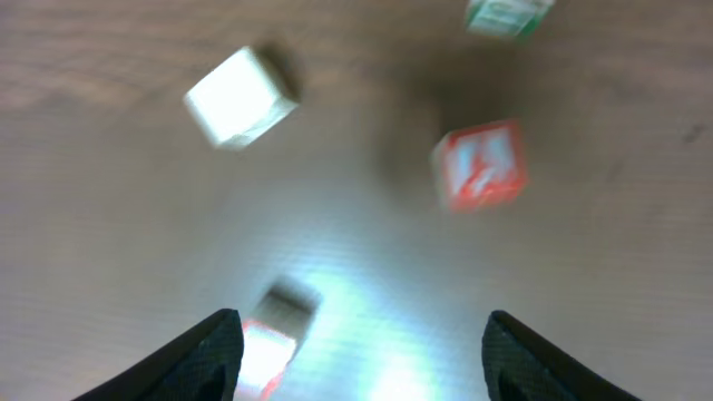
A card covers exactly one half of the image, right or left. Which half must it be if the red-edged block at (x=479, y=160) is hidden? right
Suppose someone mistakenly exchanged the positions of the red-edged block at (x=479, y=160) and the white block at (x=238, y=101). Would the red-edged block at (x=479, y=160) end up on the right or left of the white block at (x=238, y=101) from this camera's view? left
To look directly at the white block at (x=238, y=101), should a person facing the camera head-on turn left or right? right
